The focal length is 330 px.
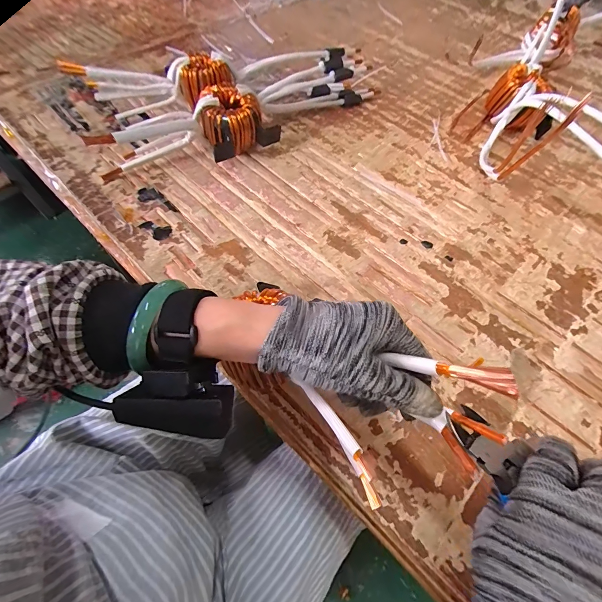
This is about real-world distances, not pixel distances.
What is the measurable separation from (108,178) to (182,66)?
0.194m

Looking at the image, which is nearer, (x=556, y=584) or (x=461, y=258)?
(x=556, y=584)

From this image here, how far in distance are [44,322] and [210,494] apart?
1.124 ft

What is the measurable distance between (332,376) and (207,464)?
34.6cm

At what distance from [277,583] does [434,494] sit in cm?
19.0

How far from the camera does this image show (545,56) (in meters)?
0.601

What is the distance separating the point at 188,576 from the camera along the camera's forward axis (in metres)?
0.290

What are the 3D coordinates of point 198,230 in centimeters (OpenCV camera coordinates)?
(-12.9, -8.9, 41.5)

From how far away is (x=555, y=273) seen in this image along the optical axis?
0.400 m

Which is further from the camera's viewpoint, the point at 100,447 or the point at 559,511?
the point at 100,447

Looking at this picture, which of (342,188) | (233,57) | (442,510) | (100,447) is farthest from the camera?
(233,57)

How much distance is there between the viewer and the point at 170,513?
32.9 centimetres

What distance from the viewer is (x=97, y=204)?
437 millimetres

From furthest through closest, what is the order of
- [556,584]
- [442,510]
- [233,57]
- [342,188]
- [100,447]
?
[233,57] → [342,188] → [100,447] → [442,510] → [556,584]

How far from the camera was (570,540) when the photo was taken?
0.151 metres

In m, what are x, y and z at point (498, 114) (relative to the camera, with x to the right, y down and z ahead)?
(0.307, -0.289, 0.512)

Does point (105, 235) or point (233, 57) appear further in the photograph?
point (233, 57)

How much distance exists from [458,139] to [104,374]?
570 mm

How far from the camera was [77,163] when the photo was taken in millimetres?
482

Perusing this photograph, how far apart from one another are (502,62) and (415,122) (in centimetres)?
26.3

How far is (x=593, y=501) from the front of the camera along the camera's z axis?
16.1cm

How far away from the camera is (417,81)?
0.599 metres

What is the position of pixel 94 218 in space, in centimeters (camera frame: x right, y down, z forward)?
(-26.3, -10.5, 42.0)
